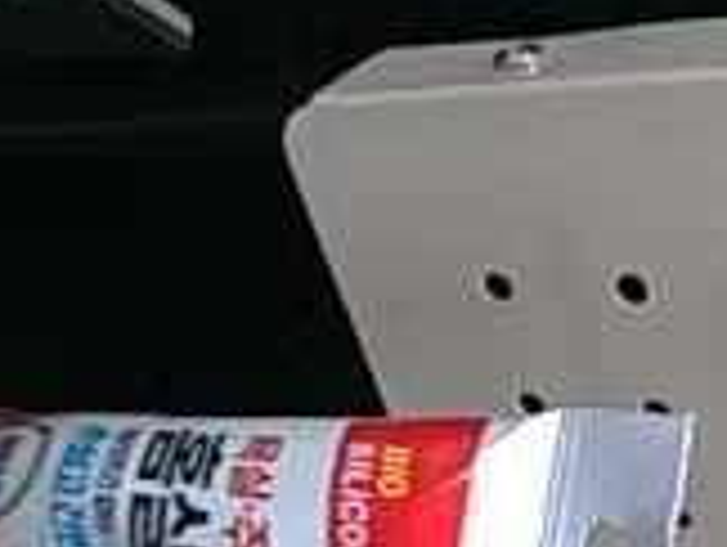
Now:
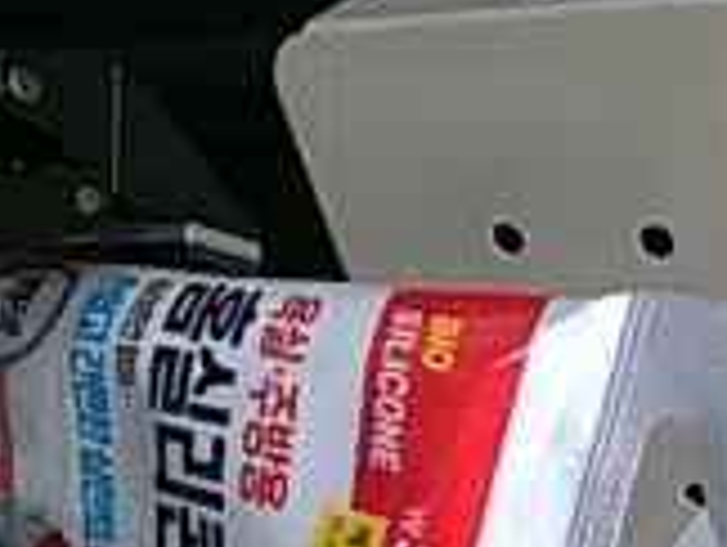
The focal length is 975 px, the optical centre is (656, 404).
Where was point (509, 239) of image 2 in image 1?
[499, 287]
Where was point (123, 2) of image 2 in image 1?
[140, 67]
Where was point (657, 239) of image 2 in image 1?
[632, 287]
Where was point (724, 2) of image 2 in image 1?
[685, 80]
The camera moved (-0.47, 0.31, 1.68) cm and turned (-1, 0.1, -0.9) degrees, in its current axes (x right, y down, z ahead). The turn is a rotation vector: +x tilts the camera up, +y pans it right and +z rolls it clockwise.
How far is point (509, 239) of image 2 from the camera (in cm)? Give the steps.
In image 1: (499, 287)
Lens distortion: small
Without the rotation = (499, 287) rotated by (1, -0.1, 0.9) degrees = (499, 267)
Disparity in y = 267 - 239 = 28 px
Pixels from centre = 267 - 404 = -137 px
Depth = (focal length * move down - pixels from centre * move ahead) / disparity = (975 * 0.31 - (-137) * 1.68) / 28 = (302.25 - (-230.16)) / 28 = 532.41 / 28 = 19.0 cm
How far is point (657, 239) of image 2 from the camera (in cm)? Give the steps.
In image 1: (632, 287)
Lens distortion: small
Without the rotation = (632, 287) rotated by (1, -0.1, 0.9) degrees = (632, 269)
Disparity in y = 269 - 239 = 30 px
Pixels from centre = 269 - 404 = -135 px
Depth = (focal length * move down - pixels from centre * move ahead) / disparity = (975 * 0.31 - (-135) * 1.68) / 30 = (302.25 - (-226.8)) / 30 = 529.05 / 30 = 17.6 cm
